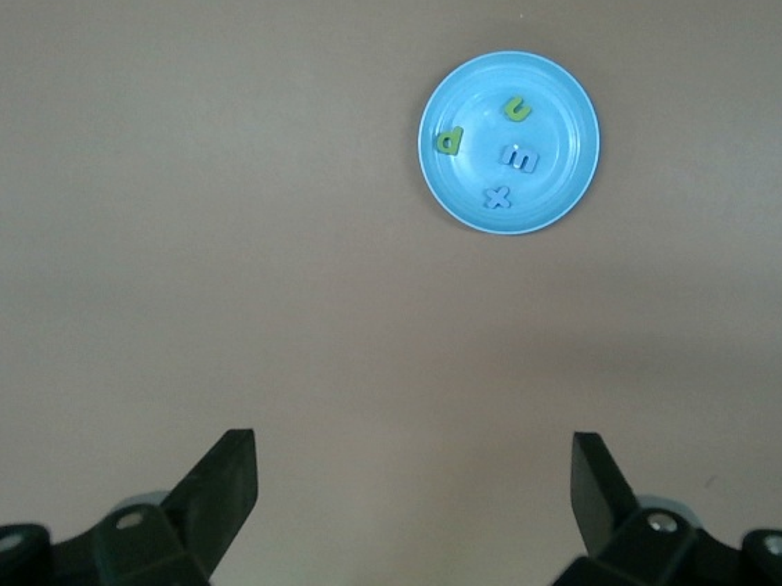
For my lab report, what is the width of the blue plate?
(1) 11.9 centimetres
(2) 19.9 centimetres
(2) 19.9 centimetres
How far from the camera would you say the blue plate is?
(1) 28.3 centimetres
(2) 61.0 centimetres
(2) 61.0 centimetres
please estimate depth for the small green letter at (450,139)
(1) 33.4 centimetres
(2) 60.9 centimetres
(2) 60.9 centimetres
